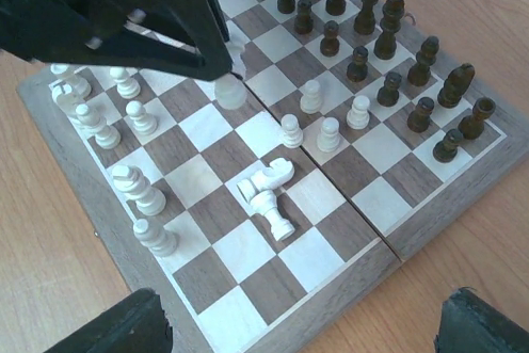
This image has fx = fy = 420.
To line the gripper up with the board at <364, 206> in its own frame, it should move 4.0 centimetres to the right and 7.3 centimetres down.
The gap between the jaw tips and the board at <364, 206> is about 18.5 centimetres.
